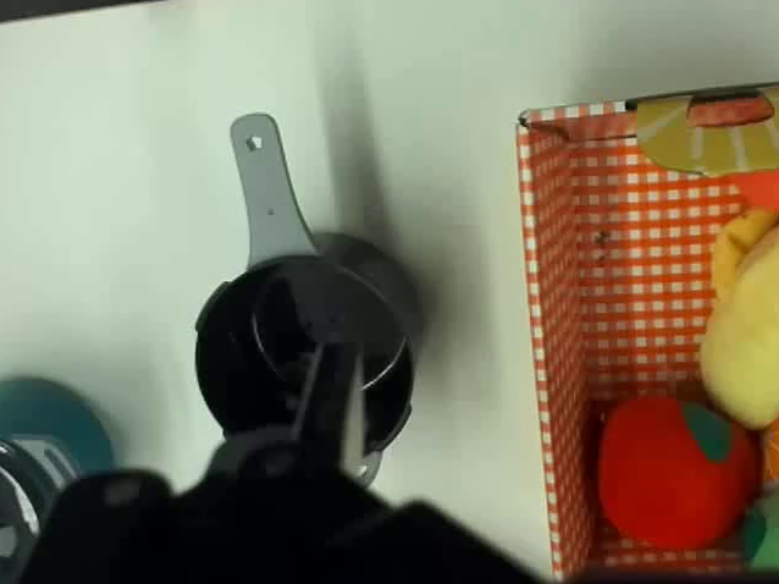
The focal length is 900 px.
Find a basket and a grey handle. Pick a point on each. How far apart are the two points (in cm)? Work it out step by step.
Basket: pixel (620, 219), depth ≈ 49.5 cm
Grey handle: pixel (278, 231), depth ≈ 45.2 cm
Offset across the image ≈ 18.2 cm
Depth offset = 49.5 - 45.2 = 4.3 cm
Straight-line distance = sqrt(offset across the image^2 + depth offset^2) = sqrt(18.2^2 + 4.3^2) = 18.7 cm
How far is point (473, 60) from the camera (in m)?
0.495
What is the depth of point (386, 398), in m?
0.476
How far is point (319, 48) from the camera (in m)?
0.502
